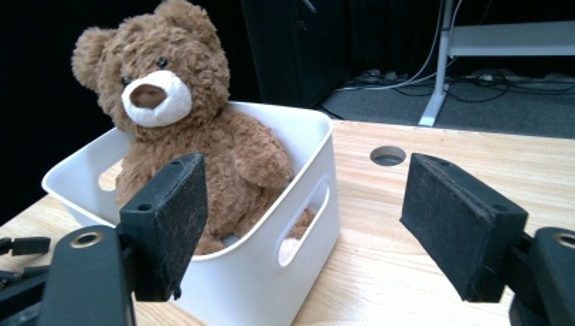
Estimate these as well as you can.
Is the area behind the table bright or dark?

Mostly dark

Am I right that the bear at (187,121) is closer to the camera than the spot at (514,75), or not? (Y/N)

Y

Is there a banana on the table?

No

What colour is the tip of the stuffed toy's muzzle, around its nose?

White

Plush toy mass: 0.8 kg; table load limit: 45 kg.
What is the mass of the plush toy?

The plush toy has a mass of 0.8 kg.

